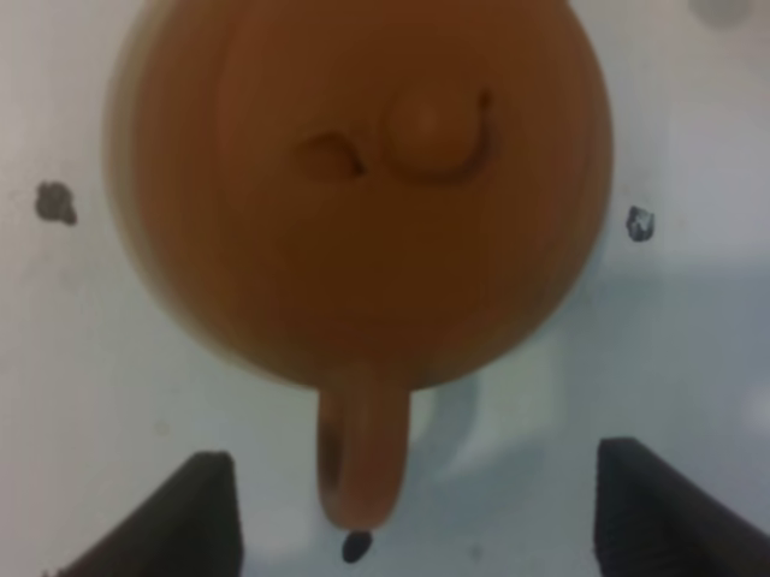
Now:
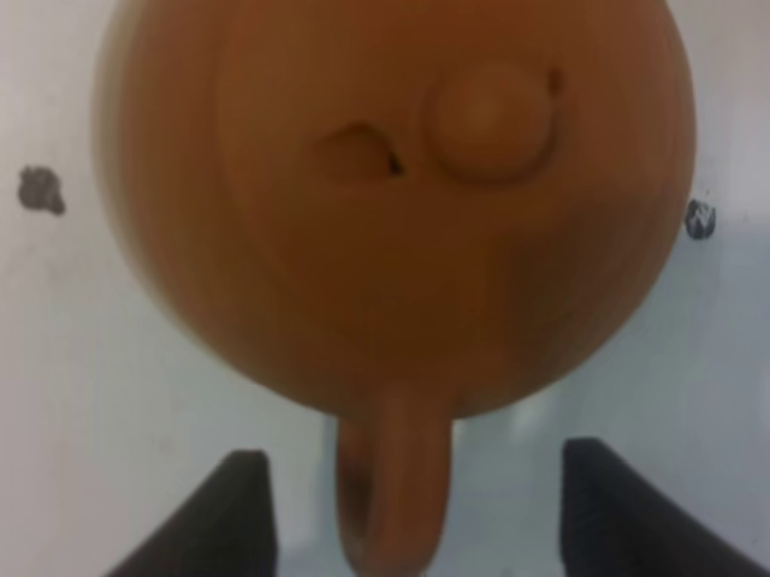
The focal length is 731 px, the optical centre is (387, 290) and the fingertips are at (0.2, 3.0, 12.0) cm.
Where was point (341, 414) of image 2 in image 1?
[321, 386]
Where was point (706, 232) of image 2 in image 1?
[646, 236]
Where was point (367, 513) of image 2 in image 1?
[339, 469]
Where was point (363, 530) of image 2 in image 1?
[336, 484]
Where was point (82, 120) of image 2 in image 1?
[92, 141]
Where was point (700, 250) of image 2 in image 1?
[641, 252]
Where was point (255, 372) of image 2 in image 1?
[247, 350]
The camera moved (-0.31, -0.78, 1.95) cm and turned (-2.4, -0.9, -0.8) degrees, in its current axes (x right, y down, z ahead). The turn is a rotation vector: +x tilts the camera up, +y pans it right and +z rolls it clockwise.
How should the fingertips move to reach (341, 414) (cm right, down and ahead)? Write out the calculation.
Same point in image 1: (321, 386)
Lens distortion: small
With the camera's turn undone = (321, 386) rotated by (2.4, 0.9, 0.8) degrees = (332, 354)
Disparity in y = 354 - 414 = -60 px
Pixels from centre = 354 - 290 = 64 px
Depth = (focal length × move down - pixels from centre × move ahead) / disparity = (731 × (-0.78) - 64 × 1.95) / (-60) = (-570.18 - 124.8) / (-60) = -694.98 / (-60) = 11.6 cm
Right of the camera = (x - centre x) × depth / focal length = (341 - 387) × 11.6 / 731 = -0.7 cm
Down from the camera = (y - centre y) × depth / focal length = (414 - 290) × 11.6 / 731 = 2.0 cm
Offset = (right, down, depth) - fingertips = (-0.7, 2.0, 11.6) - (0.2, 3.0, 12.0) = (-0.9, -1.0, -0.4) cm
Between the fingers? maybe
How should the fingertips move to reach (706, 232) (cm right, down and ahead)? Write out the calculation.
Same point in image 1: (646, 236)
Lens distortion: small
With the camera's turn undone = (646, 236) rotated by (2.4, 0.9, 0.8) degrees = (661, 208)
Disparity in x = 661 - 706 = -45 px
Pixels from centre = 661 - 387 = 274 px
Depth = (focal length × move right - pixels from centre × move ahead) / disparity = (731 × (-0.31) - 274 × 1.95) / (-45) = (-226.61 - 534.3) / (-45) = -760.91 / (-45) = 16.9 cm
Right of the camera = (x - centre x) × depth / focal length = (706 - 387) × 16.9 / 731 = 7.4 cm
Down from the camera = (y - centre y) × depth / focal length = (232 - 290) × 16.9 / 731 = -1.3 cm
Offset = (right, down, depth) - fingertips = (7.4, -1.3, 16.9) - (0.2, 3.0, 12.0) = (7.2, -4.3, 4.9) cm
Between the fingers? no
